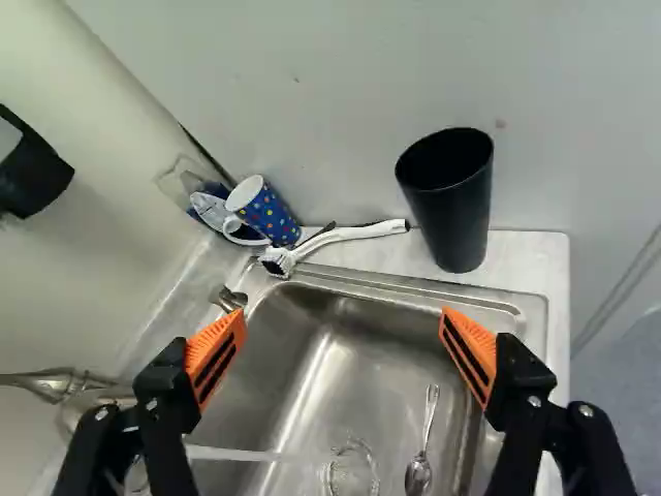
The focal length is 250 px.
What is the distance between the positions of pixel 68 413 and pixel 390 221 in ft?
1.447

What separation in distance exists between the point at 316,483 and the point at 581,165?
2.081 feet

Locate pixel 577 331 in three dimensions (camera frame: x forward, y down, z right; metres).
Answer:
(0.466, 0.142, 0.458)

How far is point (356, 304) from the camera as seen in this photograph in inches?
16.85

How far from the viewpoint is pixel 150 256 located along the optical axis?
0.473m

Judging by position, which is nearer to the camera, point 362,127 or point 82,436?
point 82,436

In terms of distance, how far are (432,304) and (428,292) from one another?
18 mm

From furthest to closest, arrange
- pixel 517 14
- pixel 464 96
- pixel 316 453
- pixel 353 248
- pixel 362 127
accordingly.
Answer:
pixel 316 453 > pixel 353 248 > pixel 362 127 > pixel 464 96 > pixel 517 14

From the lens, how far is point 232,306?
0.489 metres

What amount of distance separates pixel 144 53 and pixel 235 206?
24.1cm

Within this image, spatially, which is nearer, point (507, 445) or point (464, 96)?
point (507, 445)

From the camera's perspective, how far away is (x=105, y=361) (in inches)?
16.83

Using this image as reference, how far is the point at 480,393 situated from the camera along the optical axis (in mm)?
128

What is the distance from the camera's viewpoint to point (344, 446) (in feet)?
1.573

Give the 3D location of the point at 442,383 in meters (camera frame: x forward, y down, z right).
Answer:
(0.452, 0.232, 0.188)

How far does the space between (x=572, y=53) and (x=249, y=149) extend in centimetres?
41.5

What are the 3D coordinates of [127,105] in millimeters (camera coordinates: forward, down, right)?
(419, -264, -370)

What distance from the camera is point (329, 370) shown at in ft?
1.846

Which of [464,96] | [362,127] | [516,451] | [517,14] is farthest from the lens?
[362,127]

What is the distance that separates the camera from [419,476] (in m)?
0.400

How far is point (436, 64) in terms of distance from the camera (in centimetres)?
21.5

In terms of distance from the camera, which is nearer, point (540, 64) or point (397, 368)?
point (540, 64)

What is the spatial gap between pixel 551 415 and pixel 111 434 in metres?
0.180
